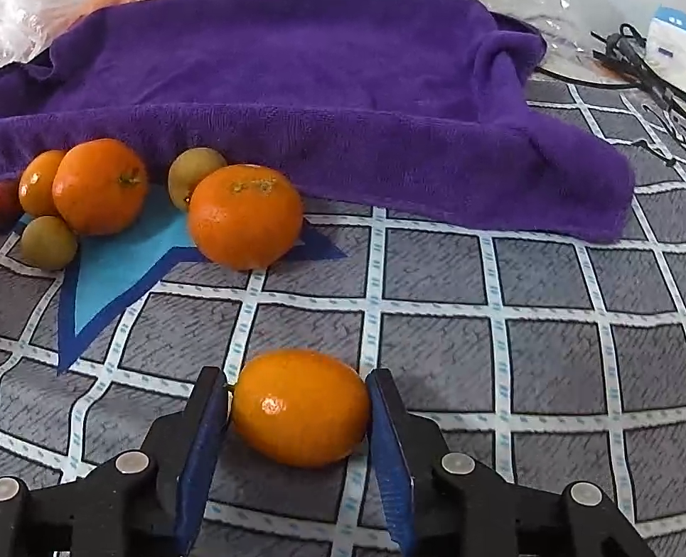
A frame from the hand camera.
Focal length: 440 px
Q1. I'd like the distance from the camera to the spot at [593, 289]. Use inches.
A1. 5.9

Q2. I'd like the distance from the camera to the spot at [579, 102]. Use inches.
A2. 9.3

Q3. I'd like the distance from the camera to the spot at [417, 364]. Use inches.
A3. 5.2

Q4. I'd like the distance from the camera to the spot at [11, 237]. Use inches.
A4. 6.5

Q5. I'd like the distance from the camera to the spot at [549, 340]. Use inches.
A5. 5.4

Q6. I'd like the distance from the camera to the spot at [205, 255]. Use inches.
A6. 6.0

